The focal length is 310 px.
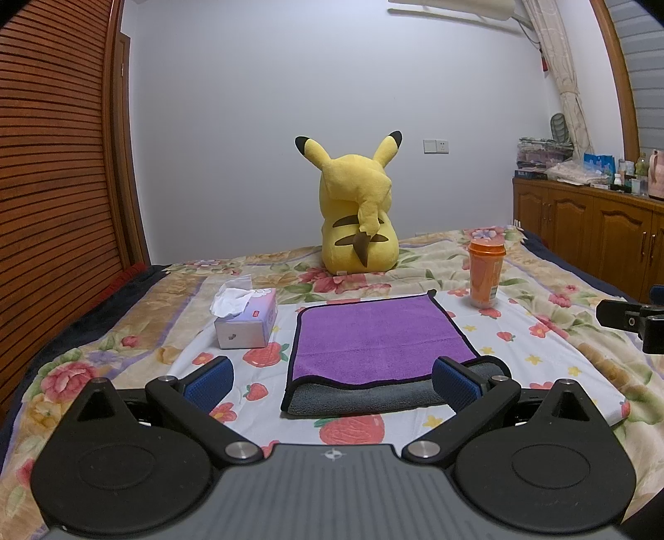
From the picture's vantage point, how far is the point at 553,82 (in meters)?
1.392

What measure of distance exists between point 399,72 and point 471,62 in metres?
0.541

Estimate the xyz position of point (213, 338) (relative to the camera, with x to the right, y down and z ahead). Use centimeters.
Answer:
(-23.5, 9.7, 55.8)

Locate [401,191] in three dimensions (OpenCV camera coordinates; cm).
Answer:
(41.2, -59.7, 182.2)

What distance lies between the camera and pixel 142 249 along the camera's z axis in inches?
68.15

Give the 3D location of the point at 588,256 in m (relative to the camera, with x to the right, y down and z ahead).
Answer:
(1.313, -0.162, 1.195)

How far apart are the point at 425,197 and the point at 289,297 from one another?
4.550ft

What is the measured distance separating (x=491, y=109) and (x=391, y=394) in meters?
2.072

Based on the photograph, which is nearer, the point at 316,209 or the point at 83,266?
the point at 83,266

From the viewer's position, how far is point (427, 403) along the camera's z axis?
1.169 feet

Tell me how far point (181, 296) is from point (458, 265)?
2.698 ft

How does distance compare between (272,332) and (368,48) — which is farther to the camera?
(368,48)

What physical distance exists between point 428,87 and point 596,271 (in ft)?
4.770

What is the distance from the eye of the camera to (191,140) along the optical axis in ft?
5.288

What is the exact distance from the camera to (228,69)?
1.466 metres

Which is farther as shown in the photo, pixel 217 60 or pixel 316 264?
pixel 217 60

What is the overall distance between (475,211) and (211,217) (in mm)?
1722

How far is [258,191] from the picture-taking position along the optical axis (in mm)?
1768

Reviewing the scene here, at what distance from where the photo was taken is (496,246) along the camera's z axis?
551mm

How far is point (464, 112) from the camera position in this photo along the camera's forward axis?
164.0cm

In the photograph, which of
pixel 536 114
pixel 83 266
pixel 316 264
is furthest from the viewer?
pixel 536 114

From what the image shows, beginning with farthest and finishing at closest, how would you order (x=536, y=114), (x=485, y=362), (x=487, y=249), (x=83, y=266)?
(x=536, y=114) > (x=83, y=266) > (x=487, y=249) > (x=485, y=362)

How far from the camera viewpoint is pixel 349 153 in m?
1.724
